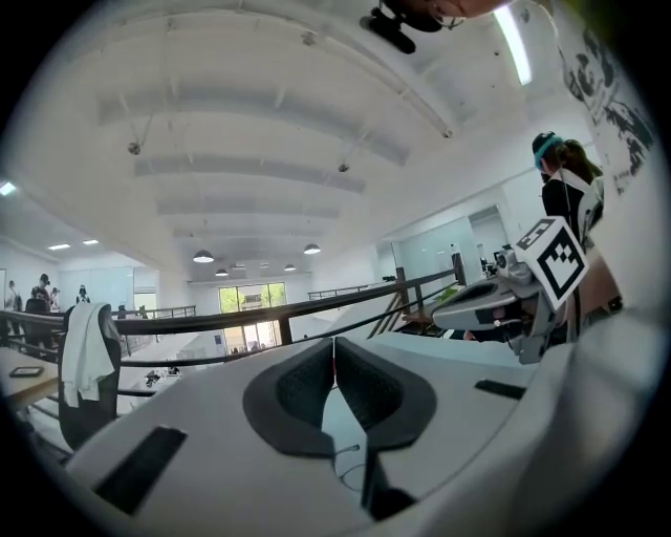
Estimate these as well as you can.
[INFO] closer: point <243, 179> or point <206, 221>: point <243, 179>
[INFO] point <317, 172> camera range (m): 3.70
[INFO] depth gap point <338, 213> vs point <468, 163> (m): 3.48
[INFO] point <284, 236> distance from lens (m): 5.84
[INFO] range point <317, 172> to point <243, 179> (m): 1.81
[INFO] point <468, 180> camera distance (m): 2.42
